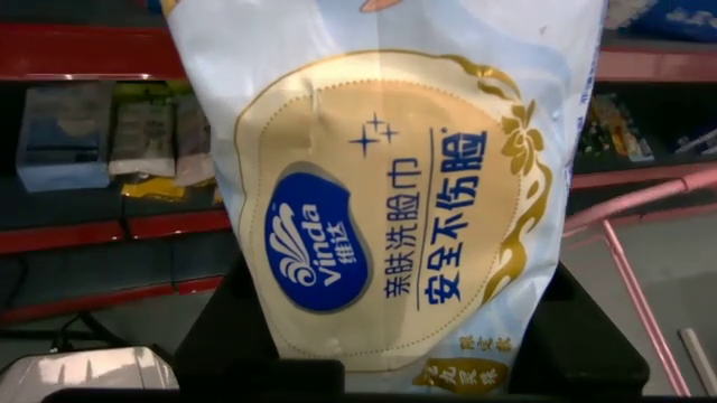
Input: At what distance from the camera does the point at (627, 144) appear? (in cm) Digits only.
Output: 92.2
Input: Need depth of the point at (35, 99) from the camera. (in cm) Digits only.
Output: 60.2
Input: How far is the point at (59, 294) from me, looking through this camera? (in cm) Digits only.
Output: 89.3
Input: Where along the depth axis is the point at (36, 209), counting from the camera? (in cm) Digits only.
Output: 59.4
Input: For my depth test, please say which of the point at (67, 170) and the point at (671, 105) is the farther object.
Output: point at (671, 105)
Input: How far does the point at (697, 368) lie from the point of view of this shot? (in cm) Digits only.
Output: 134.3
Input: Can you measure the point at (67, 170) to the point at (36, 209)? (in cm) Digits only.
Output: 8.3
